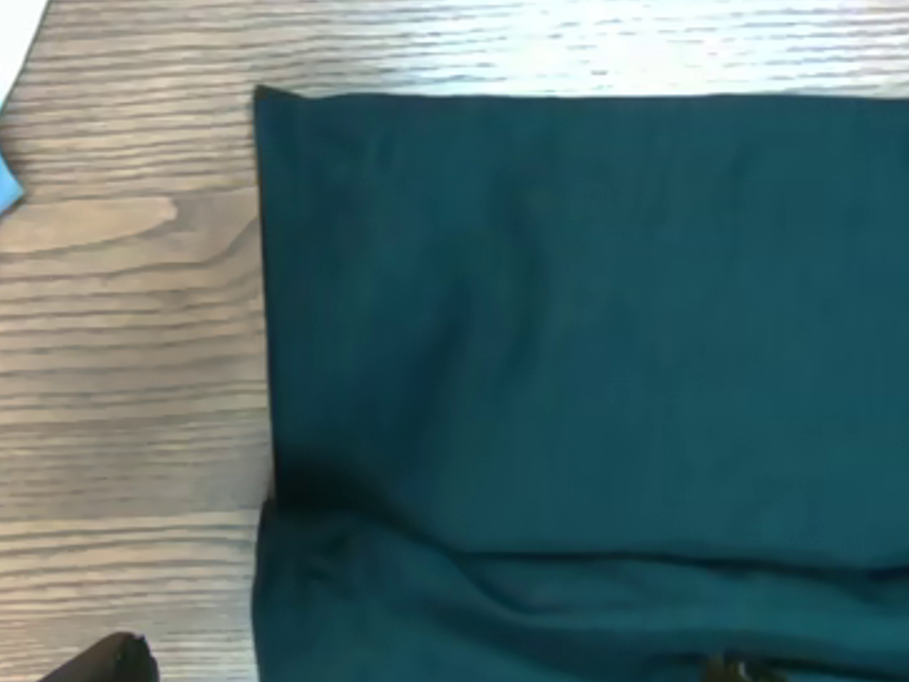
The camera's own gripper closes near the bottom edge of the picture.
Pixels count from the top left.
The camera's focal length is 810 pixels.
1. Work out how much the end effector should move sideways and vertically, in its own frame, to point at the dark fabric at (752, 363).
Right: 12.4 cm / down: 5.5 cm
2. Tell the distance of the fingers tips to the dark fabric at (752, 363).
Around 25.4 cm
